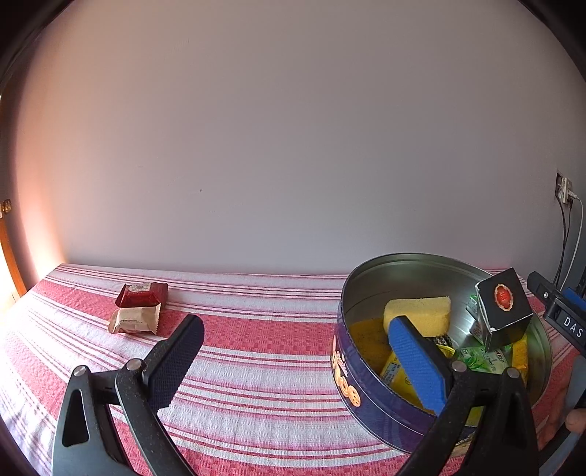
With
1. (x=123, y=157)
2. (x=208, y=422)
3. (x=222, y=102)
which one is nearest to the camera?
(x=208, y=422)

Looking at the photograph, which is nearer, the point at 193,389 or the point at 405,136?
the point at 193,389

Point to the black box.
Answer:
(502, 307)

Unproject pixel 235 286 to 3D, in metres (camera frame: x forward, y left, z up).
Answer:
(0.333, 0.090, -0.053)

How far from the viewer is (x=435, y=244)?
354 mm

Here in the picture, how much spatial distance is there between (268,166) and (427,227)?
0.918 feet

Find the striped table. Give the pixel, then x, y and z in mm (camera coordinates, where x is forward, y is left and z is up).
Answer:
(256, 352), at (221, 41, -106)

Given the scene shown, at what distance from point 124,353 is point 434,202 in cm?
49.6

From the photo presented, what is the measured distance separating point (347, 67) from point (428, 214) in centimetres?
26.9

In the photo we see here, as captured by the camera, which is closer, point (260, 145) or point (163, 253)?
point (260, 145)

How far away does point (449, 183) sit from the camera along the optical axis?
1.006 ft

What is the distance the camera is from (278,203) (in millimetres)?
327

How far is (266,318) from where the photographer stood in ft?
0.890

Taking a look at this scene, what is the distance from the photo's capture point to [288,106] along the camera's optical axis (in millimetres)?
266

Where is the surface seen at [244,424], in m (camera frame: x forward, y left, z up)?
(0.143, 0.041, -0.142)

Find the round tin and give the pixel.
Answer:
[370, 399]

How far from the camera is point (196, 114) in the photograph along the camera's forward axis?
26.6 cm

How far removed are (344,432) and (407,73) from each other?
0.450 m

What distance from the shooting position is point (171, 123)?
0.270 meters

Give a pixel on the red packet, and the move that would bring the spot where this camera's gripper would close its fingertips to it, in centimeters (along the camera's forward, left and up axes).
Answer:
[140, 295], offset (12.1, 20.9, -2.5)

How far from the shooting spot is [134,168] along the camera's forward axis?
0.296 m
